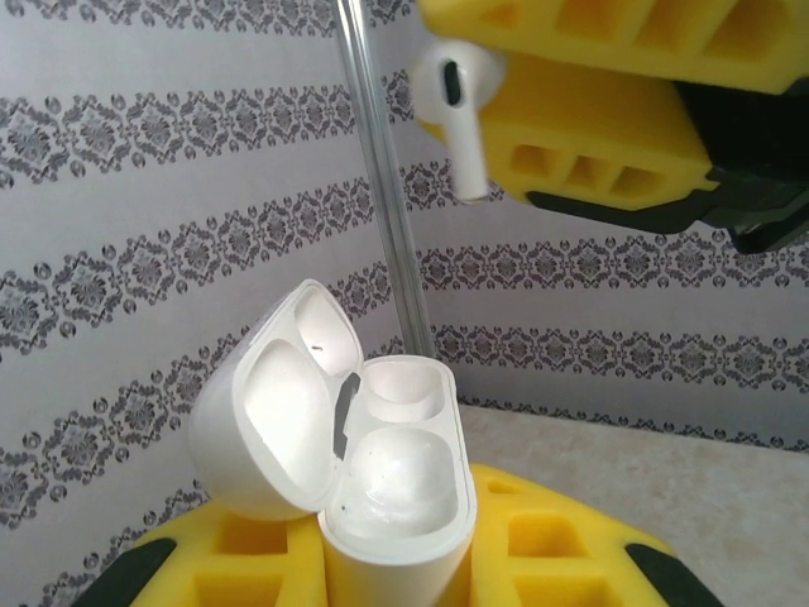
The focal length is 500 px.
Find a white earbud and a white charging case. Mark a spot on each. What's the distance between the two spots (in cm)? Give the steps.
White earbud: pixel (459, 75), depth ≈ 8.4 cm
White charging case: pixel (287, 445), depth ≈ 6.6 cm
Gap across the image ≈ 6.3 cm
Depth gap = 8.4 - 6.6 = 1.8 cm
Distance = √(gap across the image² + depth gap²) = √(6.3² + 1.8²) = 6.6 cm
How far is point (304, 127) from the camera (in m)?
0.67
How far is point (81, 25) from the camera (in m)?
0.45
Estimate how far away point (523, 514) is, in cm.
7.0
